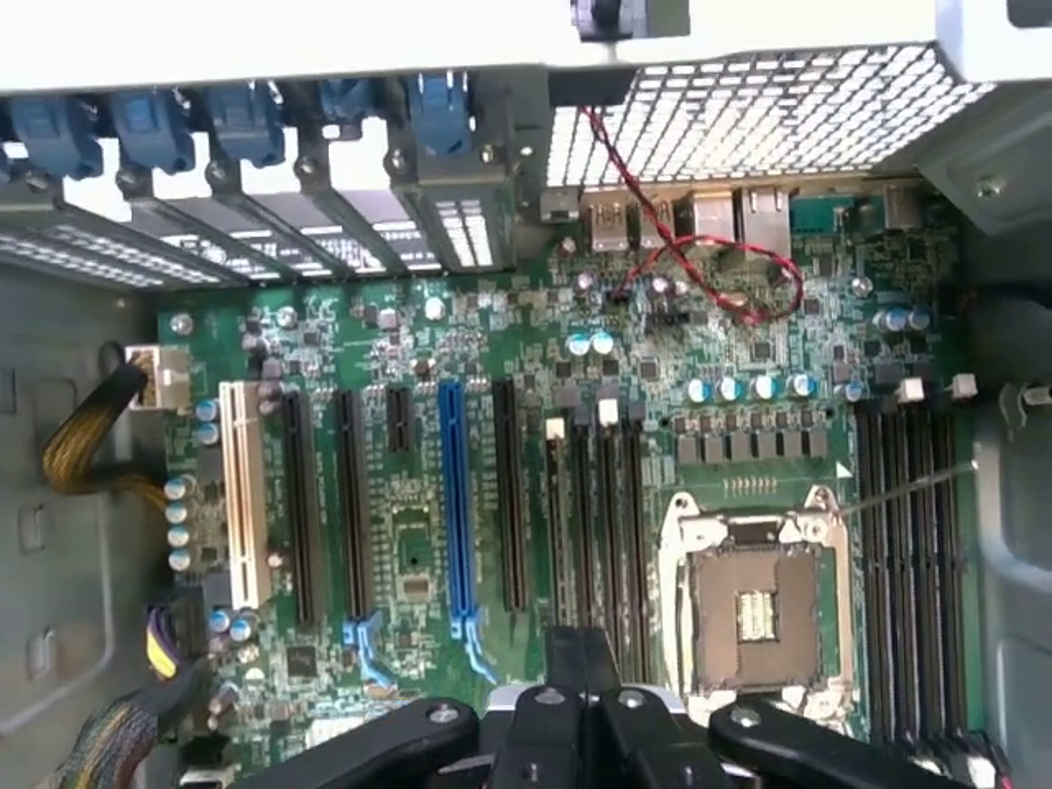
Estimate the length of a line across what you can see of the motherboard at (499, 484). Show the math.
True span ≈ 31.5 cm
Endpoints: (171, 502), (966, 459)
Span in pixels = √((966 − 171)² + (502 − 459)²) = 796 px
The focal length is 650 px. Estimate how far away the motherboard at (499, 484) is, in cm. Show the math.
Distance from the camera = focal length × true span ÷ span in pixels = 650 × 31.5 ÷ 796 = 25.7 cm
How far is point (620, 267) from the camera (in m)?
0.26
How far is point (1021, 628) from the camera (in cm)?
24.0
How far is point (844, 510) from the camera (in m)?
0.25
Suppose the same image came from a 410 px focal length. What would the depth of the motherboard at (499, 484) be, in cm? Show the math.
Distance from the camera = focal length × true span ÷ span in pixels = 410 × 31.5 ÷ 796 = 16.2 cm
